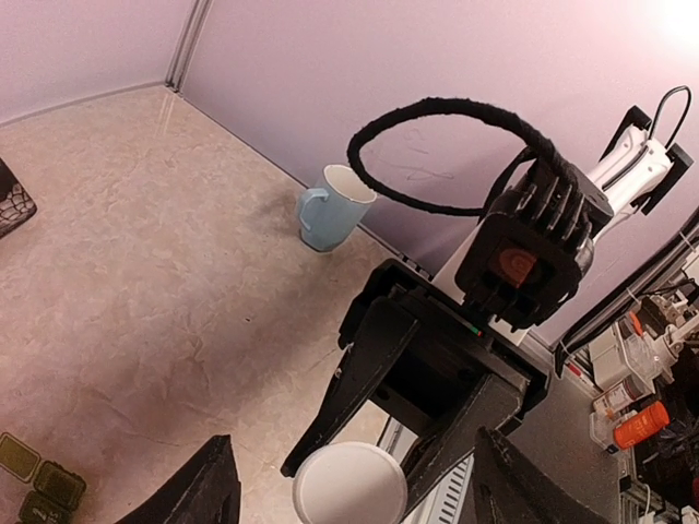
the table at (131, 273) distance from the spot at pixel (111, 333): 82 millimetres
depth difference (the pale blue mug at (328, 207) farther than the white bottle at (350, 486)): 394 millimetres
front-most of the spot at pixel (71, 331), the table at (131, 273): The spot at pixel (71, 331)
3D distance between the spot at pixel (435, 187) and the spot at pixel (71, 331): 596 millimetres
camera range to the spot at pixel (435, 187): 671 millimetres
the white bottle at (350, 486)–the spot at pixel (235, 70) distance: 798 millimetres
